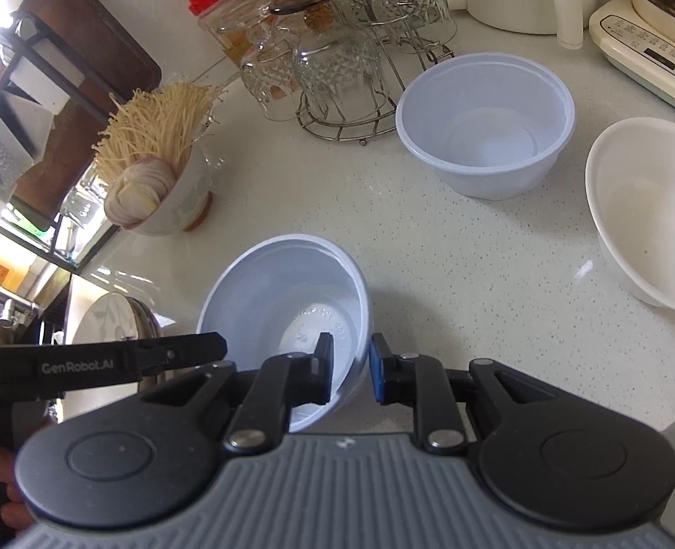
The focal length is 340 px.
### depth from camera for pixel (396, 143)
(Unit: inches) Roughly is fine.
10

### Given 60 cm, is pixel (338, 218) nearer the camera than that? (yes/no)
yes

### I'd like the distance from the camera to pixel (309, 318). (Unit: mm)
201

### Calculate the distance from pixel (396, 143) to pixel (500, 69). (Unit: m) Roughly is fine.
0.10

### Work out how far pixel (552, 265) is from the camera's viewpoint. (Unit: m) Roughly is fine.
0.17

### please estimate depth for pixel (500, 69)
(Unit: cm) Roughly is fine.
19

